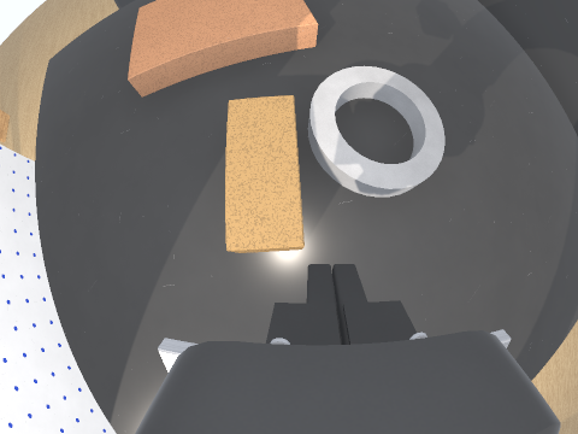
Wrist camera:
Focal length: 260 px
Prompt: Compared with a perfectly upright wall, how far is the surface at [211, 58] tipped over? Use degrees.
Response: 0

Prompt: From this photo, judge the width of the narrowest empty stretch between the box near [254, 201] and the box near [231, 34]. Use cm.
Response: 8

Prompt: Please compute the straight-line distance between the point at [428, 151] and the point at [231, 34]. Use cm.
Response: 20

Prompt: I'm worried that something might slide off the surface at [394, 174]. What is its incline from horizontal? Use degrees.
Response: 0

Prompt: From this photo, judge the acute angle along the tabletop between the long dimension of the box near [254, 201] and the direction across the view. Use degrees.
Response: 87

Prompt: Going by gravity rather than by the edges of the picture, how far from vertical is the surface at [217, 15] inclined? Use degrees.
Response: 90

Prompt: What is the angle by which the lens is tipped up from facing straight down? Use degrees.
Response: 10

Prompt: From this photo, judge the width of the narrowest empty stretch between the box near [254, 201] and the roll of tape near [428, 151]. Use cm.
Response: 1

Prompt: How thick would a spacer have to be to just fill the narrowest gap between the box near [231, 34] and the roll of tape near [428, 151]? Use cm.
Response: 6

